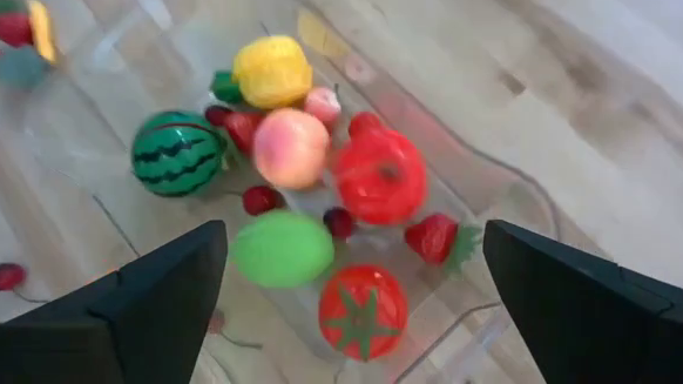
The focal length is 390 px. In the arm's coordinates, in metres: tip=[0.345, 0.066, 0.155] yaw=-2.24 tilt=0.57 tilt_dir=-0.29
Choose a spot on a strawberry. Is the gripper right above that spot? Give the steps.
Strawberry: pixel (430, 235)
Spot straight below the gripper: (400, 237)
Error right in the picture ≈ 0.019 m
Error up in the picture ≈ 0.001 m
Picture right, in the arm's axes = (cos(yaw), sin(yaw)) = (cos(-2.24), sin(-2.24)) = (-0.620, -0.784)
Picture up, in the arm's axes = (-sin(yaw), cos(yaw)) = (0.784, -0.620)
Move = error right · picture right + error up · picture up = 0.019 · (-0.620, -0.784) + 0.001 · (0.784, -0.620) = (-0.011, -0.016) m
Goal = tip + move = (0.345, 0.066) + (-0.011, -0.016) = (0.334, 0.050) m
Length of the move = √((-0.011)² + (-0.016)²) = 0.019 m
Lined up (within 0.02 m)? 0.019 < 0.02, so yes
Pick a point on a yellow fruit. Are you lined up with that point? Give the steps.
Yellow fruit: pixel (274, 72)
Spot straight below the gripper: (400, 237)
Error right in the picture ≈ -0.080 m
Error up in the picture ≈ 0.110 m
Picture right, in the arm's axes = (cos(yaw), sin(yaw)) = (cos(-2.24), sin(-2.24)) = (-0.620, -0.784)
Picture up, in the arm's axes = (-sin(yaw), cos(yaw)) = (0.784, -0.620)
Move = error right · picture right + error up · picture up = -0.080 · (-0.620, -0.784) + 0.110 · (0.784, -0.620) = (0.136, -0.005) m
Goal = tip + move = (0.345, 0.066) + (0.136, -0.005) = (0.481, 0.061) m
Length of the move = √(0.136² + (-0.005)²) = 0.136 m
Lined up (within 0.02 m)? 0.136 ≥ 0.02, so no
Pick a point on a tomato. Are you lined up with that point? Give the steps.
Tomato: pixel (362, 302)
Spot straight below the gripper: (400, 237)
Error right in the picture ≈ -0.020 m
Error up in the picture ≈ -0.036 m
Picture right, in the arm's axes = (cos(yaw), sin(yaw)) = (cos(-2.24), sin(-2.24)) = (-0.620, -0.784)
Picture up, in the arm's axes = (-sin(yaw), cos(yaw)) = (0.784, -0.620)
Move = error right · picture right + error up · picture up = -0.020 · (-0.620, -0.784) + (-0.036) · (0.784, -0.620) = (-0.016, 0.038) m
Goal = tip + move = (0.345, 0.066) + (-0.016, 0.038) = (0.329, 0.104) m
Length of the move = √((-0.016)² + 0.038²) = 0.041 m
Lined up (within 0.02 m)? 0.041 ≥ 0.02, so no
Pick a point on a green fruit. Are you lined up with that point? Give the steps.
Green fruit: pixel (283, 247)
Spot straight below the gripper: (400, 237)
Error right in the picture ≈ -0.068 m
Error up in the picture ≈ -0.006 m
Picture right, in the arm's axes = (cos(yaw), sin(yaw)) = (cos(-2.24), sin(-2.24)) = (-0.620, -0.784)
Picture up, in the arm's axes = (-sin(yaw), cos(yaw)) = (0.784, -0.620)
Move = error right · picture right + error up · picture up = -0.068 · (-0.620, -0.784) + (-0.006) · (0.784, -0.620) = (0.037, 0.057) m
Goal = tip + move = (0.345, 0.066) + (0.037, 0.057) = (0.382, 0.123) m
Length of the move = √(0.037² + 0.057²) = 0.068 m
Lined up (within 0.02 m)? 0.068 ≥ 0.02, so no
